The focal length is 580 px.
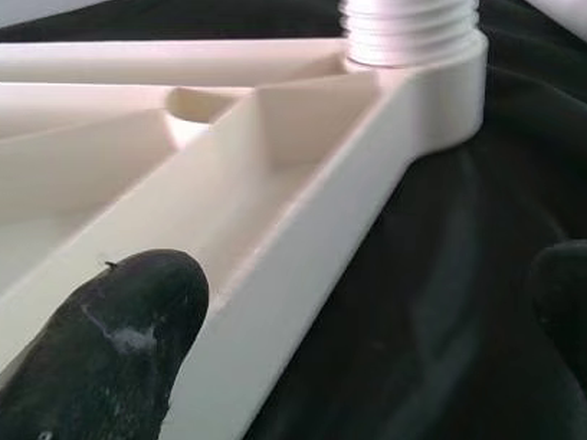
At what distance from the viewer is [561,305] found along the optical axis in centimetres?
8.8

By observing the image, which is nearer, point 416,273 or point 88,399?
point 88,399

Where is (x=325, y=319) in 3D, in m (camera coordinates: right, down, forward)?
(0.009, 0.028, 0.164)

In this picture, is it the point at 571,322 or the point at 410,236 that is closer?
the point at 571,322

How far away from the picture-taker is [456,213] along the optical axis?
0.645 ft

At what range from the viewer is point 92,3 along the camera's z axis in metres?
0.560

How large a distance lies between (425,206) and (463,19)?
72 mm

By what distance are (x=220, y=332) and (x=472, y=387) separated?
0.199 feet

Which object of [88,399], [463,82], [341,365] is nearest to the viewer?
[88,399]

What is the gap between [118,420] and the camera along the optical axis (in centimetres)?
6.8

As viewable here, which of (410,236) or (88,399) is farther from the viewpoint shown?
(410,236)

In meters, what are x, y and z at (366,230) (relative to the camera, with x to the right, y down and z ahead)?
(0.024, 0.003, 0.193)

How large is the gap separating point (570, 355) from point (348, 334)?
7.5 centimetres

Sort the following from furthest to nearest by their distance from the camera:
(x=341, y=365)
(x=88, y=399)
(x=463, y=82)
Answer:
(x=463, y=82)
(x=341, y=365)
(x=88, y=399)

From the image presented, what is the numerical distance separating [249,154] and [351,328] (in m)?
0.093

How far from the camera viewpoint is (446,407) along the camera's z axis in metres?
0.131

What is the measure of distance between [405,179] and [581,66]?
0.132 m

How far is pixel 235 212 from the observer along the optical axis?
21.5cm

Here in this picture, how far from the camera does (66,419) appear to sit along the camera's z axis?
0.063 meters

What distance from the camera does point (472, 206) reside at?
7.81 inches

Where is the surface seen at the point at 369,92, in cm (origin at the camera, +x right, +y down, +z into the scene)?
(2.9, -4.9, 21.9)

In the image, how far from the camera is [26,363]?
0.230 feet

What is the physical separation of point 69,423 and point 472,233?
14.9 centimetres
